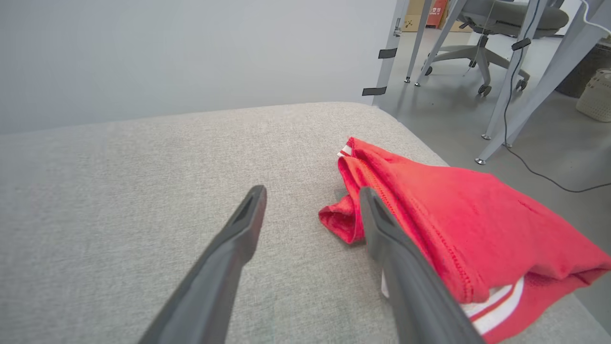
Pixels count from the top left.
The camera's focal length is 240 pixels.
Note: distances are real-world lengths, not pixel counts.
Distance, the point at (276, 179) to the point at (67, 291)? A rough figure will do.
approx. 0.17 meters
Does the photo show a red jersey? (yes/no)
yes
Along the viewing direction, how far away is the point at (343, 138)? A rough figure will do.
approx. 0.31 meters
